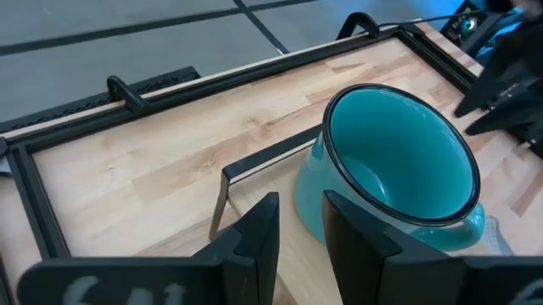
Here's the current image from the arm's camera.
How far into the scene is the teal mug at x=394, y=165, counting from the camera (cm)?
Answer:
25 cm
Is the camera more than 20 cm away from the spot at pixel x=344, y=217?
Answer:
no
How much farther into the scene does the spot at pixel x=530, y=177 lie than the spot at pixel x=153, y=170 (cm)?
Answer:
19 cm
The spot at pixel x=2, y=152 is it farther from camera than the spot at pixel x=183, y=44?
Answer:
no
